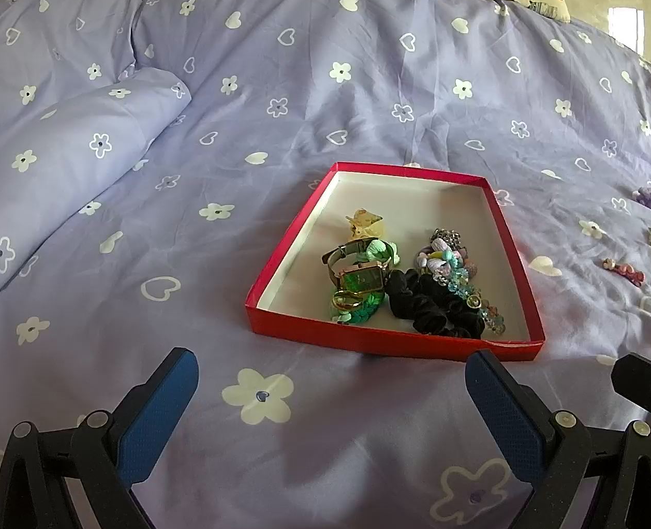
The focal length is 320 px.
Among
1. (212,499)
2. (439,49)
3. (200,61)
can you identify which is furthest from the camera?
(200,61)

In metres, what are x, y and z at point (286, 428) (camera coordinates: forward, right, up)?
(0.160, -0.022, -0.091)

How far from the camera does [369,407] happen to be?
16.4cm

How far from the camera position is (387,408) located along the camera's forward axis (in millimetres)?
157

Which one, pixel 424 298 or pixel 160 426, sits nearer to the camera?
pixel 160 426

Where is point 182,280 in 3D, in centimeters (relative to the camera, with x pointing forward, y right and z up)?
(27.1, -13.1, -1.5)

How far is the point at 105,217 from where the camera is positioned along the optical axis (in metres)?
0.370

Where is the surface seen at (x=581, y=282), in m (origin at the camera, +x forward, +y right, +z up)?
(0.243, 0.256, -0.019)

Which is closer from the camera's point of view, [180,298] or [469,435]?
[469,435]

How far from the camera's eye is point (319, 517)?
0.380ft

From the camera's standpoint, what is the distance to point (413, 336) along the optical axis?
0.191m

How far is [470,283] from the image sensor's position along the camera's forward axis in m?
0.257

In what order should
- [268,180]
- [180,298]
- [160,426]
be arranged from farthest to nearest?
[268,180] → [180,298] → [160,426]

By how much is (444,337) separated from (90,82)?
867mm

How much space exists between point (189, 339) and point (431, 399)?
0.169 m

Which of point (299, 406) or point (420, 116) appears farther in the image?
point (420, 116)

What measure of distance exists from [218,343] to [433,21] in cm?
66.4

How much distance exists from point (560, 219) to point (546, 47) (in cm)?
45.8

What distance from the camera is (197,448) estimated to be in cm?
14.5

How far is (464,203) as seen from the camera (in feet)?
1.229

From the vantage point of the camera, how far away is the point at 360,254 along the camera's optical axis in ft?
0.895

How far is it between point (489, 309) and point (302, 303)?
0.494 feet

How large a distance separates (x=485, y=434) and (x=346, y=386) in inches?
3.55
